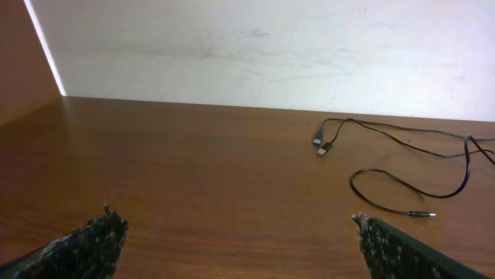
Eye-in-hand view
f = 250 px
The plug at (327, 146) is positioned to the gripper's right.
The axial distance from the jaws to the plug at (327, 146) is 33.7 centimeters.
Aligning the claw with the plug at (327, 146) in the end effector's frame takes 14.6 centimeters to the right and 14.2 centimeters down.
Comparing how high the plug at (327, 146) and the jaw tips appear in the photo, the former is higher.
